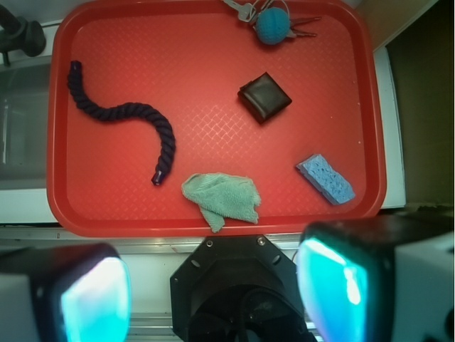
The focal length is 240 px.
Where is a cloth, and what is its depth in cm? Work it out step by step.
Location: (222, 197)
Opposite edges: (198, 205), (257, 191)
Span in pixels = sqrt((257 - 198)^2 + (205 - 191)^2) = 61 px
Real span ≈ 6.7 cm
Distance from the camera = focal length * real span / span in pixels = 240 * 6.7 / 61 = 26.4 cm
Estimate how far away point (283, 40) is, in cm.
29.2
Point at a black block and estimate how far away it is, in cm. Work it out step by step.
Location: (264, 97)
Opposite edges: (251, 81), (276, 113)
Span in pixels = sqrt((276 - 251)^2 + (113 - 81)^2) = 41 px
Real span ≈ 4.6 cm
Distance from the camera = focal length * real span / span in pixels = 240 * 4.6 / 41 = 26.9 cm
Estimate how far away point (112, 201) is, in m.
0.274
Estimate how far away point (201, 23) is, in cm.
29.0
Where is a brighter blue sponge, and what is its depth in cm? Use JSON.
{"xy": [325, 179], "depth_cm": 26.6}
